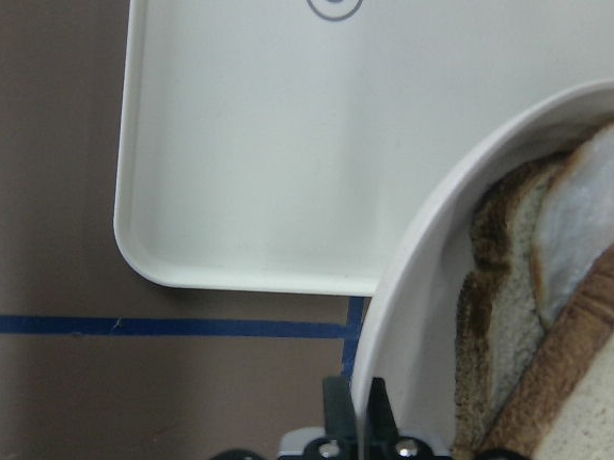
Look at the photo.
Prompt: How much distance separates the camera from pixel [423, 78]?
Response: 0.301 m.

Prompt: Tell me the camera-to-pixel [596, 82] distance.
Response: 0.334 m.

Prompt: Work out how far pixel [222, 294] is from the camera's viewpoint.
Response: 0.288 m.

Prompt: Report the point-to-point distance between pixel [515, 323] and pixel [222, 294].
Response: 0.173 m.

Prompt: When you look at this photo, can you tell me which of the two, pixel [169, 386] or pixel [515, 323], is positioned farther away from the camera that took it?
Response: Pixel [169, 386].

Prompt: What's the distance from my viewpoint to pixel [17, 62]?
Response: 0.248 m.

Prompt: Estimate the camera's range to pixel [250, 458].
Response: 0.108 m.

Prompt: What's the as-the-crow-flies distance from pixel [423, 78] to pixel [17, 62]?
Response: 0.221 m.

